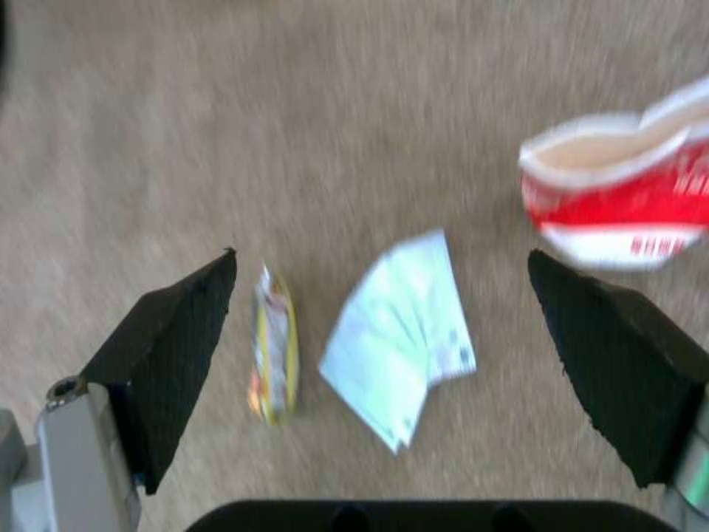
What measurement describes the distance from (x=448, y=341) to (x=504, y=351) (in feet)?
0.14

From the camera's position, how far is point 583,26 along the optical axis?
0.32 m

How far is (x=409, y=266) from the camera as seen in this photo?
30.2 centimetres

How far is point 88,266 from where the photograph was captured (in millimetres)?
420

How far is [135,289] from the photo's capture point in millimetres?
393

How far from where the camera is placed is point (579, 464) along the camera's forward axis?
251 mm

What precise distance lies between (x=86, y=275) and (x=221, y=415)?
231 millimetres

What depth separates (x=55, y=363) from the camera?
0.40m

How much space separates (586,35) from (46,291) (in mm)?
614

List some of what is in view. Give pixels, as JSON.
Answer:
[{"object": "crushed red-white bowl", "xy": [628, 191]}]

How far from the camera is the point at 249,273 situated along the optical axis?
35.6cm

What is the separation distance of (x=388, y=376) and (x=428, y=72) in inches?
8.77

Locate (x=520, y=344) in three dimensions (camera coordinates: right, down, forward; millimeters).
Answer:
(127, 46, 276)

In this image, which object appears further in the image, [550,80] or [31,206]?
[31,206]

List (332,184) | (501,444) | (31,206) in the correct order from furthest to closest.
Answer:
(31,206) → (332,184) → (501,444)

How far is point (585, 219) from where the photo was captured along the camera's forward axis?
0.26 m

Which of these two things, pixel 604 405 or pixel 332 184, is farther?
pixel 332 184

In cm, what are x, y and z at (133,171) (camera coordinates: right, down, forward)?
(-27.0, -8.5, 43.5)
